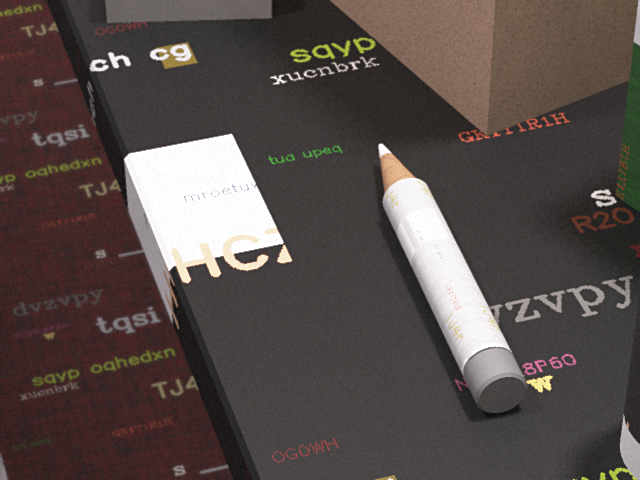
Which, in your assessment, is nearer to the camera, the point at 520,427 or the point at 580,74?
the point at 520,427

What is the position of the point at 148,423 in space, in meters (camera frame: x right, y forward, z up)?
(-0.139, 1.613, -0.149)

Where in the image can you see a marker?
(451, 290)

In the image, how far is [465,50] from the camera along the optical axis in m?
0.766

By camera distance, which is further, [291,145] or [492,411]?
[291,145]

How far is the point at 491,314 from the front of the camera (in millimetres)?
673

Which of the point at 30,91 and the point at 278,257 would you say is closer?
the point at 278,257

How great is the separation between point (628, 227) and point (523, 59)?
3.13 inches

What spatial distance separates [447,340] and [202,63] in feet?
0.653

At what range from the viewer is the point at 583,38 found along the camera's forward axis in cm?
77.3

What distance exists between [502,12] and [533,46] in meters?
0.026

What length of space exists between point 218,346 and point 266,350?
1.7cm

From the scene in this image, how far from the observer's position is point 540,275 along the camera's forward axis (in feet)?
2.330

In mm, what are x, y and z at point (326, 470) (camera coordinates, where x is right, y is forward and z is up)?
(2, 637, -74)

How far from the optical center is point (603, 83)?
79.5cm

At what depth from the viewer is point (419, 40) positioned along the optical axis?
794 mm

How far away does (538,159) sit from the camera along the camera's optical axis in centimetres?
76.3

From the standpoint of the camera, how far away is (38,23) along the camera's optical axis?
206.4cm
